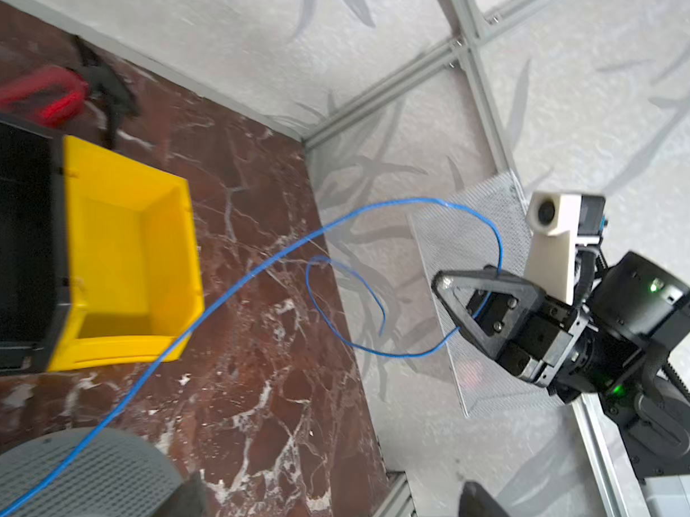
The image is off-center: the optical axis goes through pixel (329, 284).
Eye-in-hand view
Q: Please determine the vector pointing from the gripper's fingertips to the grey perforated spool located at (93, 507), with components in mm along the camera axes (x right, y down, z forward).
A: (-173, 100, 184)
